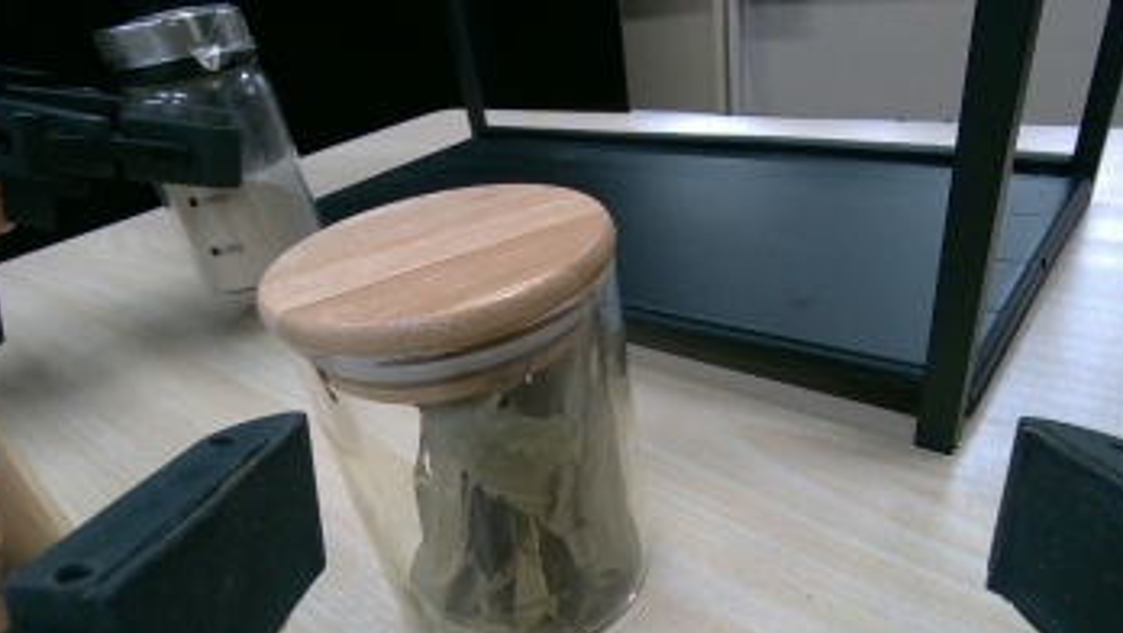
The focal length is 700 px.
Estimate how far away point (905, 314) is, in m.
0.232
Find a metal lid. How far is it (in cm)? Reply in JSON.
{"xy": [201, 33], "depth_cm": 29.1}
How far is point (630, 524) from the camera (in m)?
0.147
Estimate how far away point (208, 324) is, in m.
0.332
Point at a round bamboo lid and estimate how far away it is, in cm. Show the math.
Pixel: (417, 282)
Edge pixels: (259, 311), (614, 240)
Span in the image = sqrt((614 - 259)^2 + (311 - 240)^2) = 362 px
Real span ≈ 5.3 cm
Distance from the camera = focal length * real span / span in the image = 700 * 5.3 / 362 = 10.2 cm
